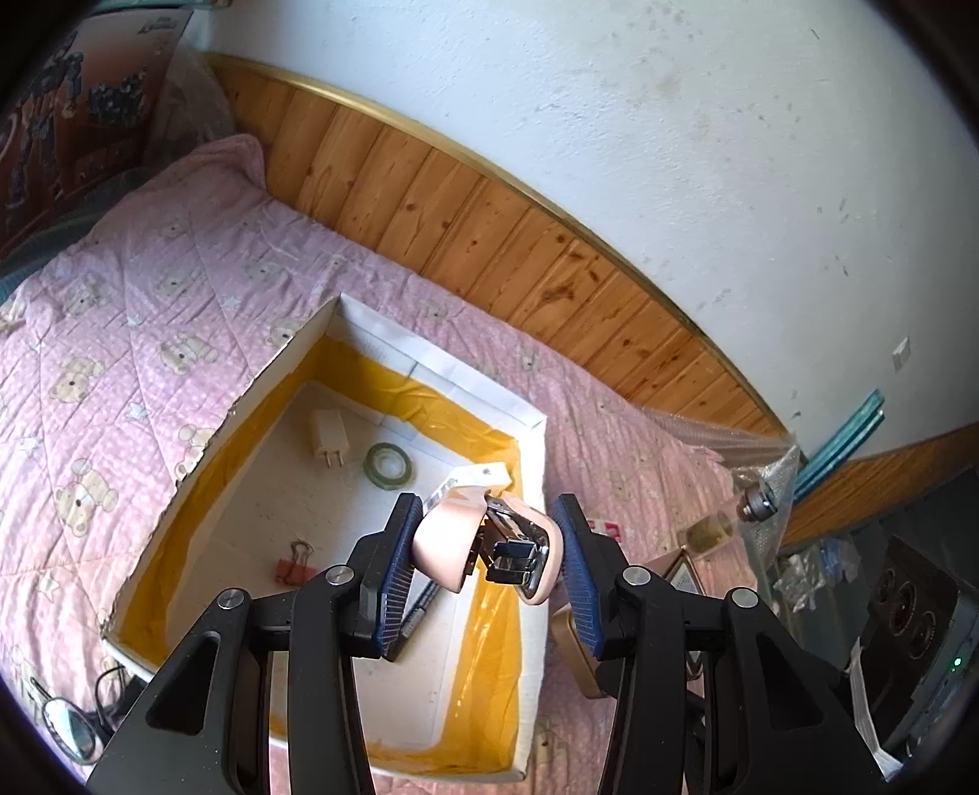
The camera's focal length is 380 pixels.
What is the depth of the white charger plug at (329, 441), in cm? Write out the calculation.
Physical span ≈ 5.2 cm
Edge pixels: (327, 409), (332, 465)
Apparent span = √((332 − 327)² + (465 − 409)²) = 56 px
Depth = focal length × physical span / apparent span = 380 × 5.2 / 56 = 35.3 cm
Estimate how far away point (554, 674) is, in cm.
30.5
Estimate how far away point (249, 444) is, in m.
0.250
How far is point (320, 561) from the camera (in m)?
0.266
